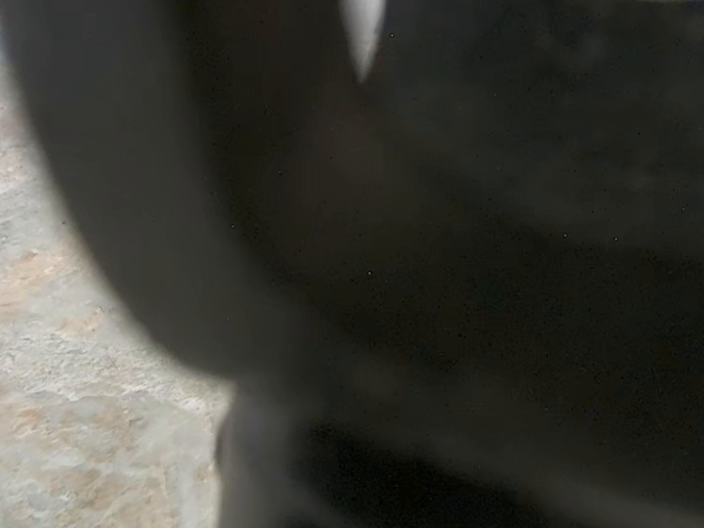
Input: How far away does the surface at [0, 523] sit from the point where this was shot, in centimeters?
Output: 20.7 centimeters from the camera.
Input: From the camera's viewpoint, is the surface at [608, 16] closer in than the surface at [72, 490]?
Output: Yep
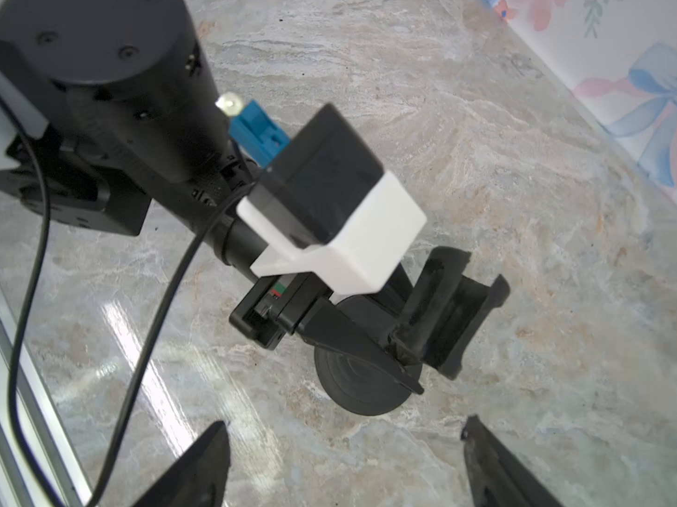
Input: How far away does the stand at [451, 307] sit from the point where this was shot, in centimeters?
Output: 12.9 centimeters from the camera.
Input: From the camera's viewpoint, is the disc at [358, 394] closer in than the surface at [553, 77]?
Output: Yep
